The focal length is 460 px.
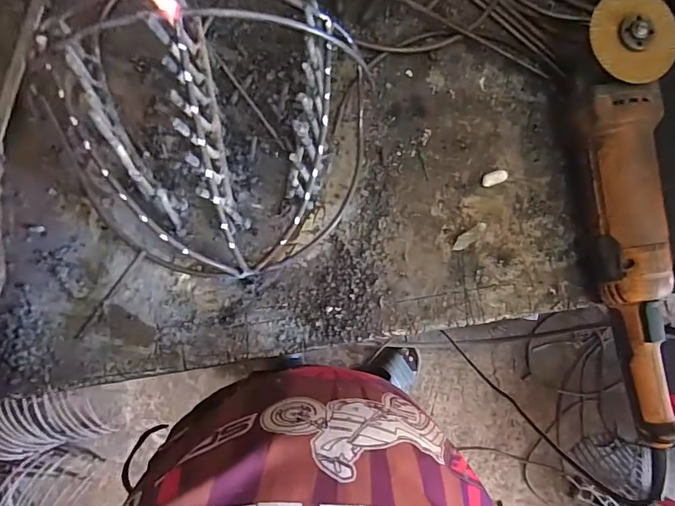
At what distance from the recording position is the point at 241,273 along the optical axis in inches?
15.85

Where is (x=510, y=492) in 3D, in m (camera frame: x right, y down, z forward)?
(0.496, 0.690, 1.201)

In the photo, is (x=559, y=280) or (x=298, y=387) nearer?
(x=298, y=387)

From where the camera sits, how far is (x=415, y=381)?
1.248 metres

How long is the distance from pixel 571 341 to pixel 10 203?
1257mm

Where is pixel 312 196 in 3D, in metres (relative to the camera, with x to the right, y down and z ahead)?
(-0.019, -0.048, 0.426)

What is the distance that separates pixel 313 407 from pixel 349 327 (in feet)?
0.358

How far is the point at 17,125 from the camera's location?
0.415 meters

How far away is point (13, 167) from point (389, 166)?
299 mm

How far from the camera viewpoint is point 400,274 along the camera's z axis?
41.8cm

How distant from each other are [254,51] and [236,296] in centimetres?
21.6

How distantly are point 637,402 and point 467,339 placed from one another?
2.971ft

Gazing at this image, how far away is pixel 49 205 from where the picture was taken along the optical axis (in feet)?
1.372

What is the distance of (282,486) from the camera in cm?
25.1

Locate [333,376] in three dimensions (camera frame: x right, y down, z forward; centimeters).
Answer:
(-0.2, 9.9, 36.3)

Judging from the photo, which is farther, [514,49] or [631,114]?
[514,49]

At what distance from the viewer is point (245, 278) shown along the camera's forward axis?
412 mm

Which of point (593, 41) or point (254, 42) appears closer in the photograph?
point (593, 41)

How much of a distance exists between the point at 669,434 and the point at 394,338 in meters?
0.916

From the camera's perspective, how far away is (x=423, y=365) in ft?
4.131

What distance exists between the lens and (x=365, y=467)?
265 mm
